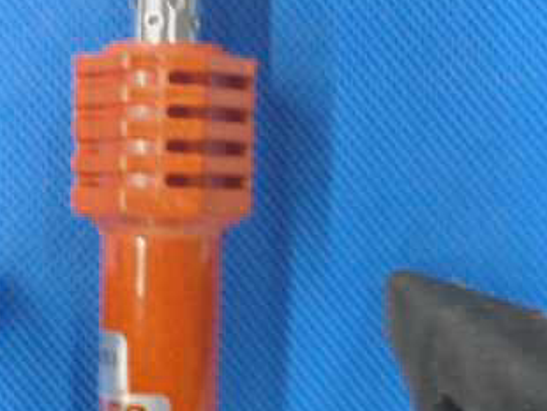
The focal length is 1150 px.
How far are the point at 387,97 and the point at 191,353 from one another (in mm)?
52

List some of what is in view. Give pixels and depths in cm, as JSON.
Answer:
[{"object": "soldering iron", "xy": [156, 343], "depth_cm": 13.6}]

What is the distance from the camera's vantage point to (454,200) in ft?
0.550

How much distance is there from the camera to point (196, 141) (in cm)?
13.4

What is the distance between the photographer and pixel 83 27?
166mm

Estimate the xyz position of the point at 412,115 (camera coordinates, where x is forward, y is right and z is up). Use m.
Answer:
(0.167, 0.020, 0.013)

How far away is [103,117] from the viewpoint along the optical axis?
0.450 feet

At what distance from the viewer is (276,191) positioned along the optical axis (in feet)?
0.545

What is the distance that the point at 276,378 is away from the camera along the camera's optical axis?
0.167 meters

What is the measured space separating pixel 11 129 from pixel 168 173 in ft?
0.141

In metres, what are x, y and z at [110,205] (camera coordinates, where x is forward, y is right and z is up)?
(0.135, -0.019, 0.000)

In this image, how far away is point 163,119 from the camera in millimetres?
132

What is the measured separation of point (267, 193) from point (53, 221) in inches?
1.24

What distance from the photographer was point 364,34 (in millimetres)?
167
